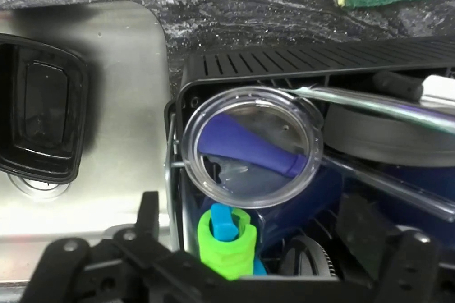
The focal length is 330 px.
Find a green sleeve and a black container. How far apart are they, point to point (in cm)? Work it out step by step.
Green sleeve: at (227, 253), depth: about 19.5 cm
Black container: at (46, 108), depth: about 54.4 cm
Gap across the image: about 29.6 cm
Depth gap = 54.4 - 19.5 = 34.9 cm
Straight-line distance = sqrt(gap across the image^2 + depth gap^2) = sqrt(29.6^2 + 34.9^2) = 45.8 cm
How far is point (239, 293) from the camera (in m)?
0.080
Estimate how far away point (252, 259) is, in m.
0.210
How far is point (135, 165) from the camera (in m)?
0.599
